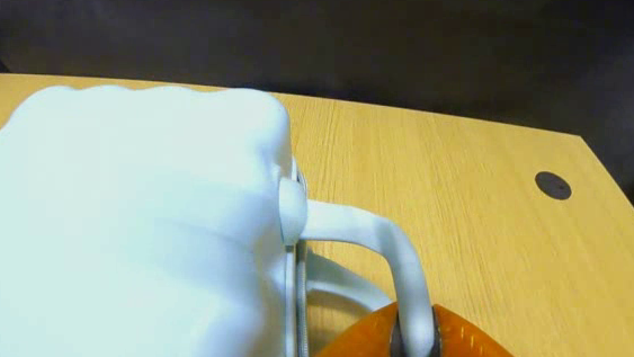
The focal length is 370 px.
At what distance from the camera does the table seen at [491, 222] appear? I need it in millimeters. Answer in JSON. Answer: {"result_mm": 321}
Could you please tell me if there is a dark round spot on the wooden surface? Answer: Yes, there is.
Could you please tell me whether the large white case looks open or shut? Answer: The large white case looks shut.
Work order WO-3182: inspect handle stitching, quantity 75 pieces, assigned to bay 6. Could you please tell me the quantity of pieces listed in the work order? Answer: The work order lists a quantity of 75 pieces.
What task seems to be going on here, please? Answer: The orange gripper seems to be grasping a handle of the white case, perhaps to lift or move it.
